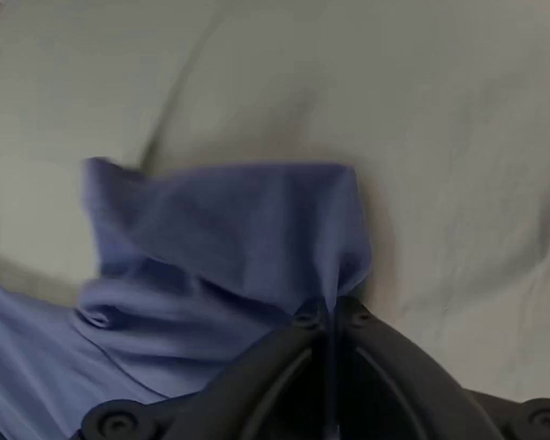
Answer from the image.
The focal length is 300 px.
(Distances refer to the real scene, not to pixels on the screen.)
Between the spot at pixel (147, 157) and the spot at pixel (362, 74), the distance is 0.136 m.
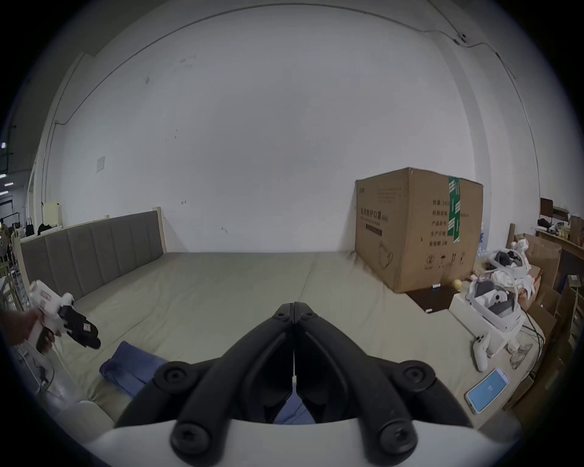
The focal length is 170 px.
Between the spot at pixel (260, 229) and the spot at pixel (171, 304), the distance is 0.765 m.
